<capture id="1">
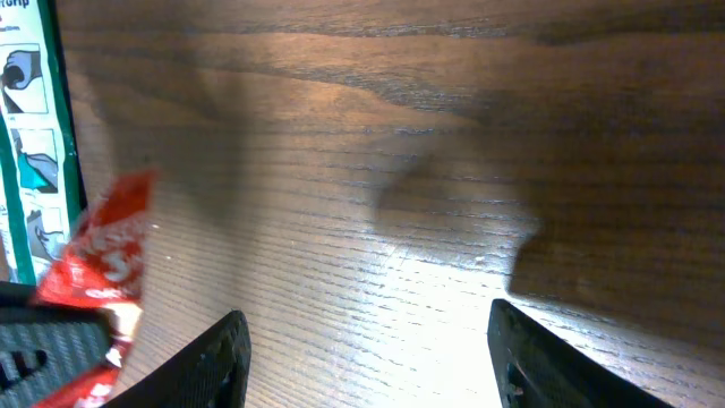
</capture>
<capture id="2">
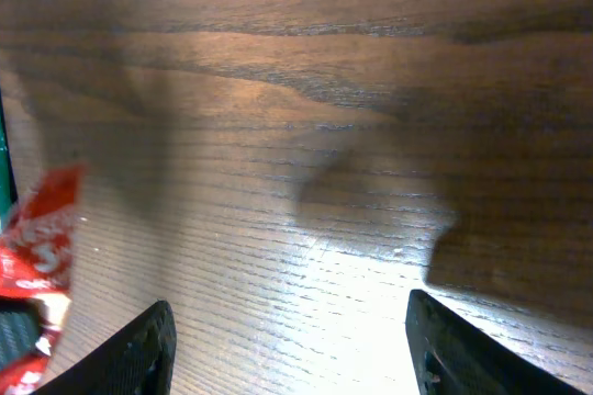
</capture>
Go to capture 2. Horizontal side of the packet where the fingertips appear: right
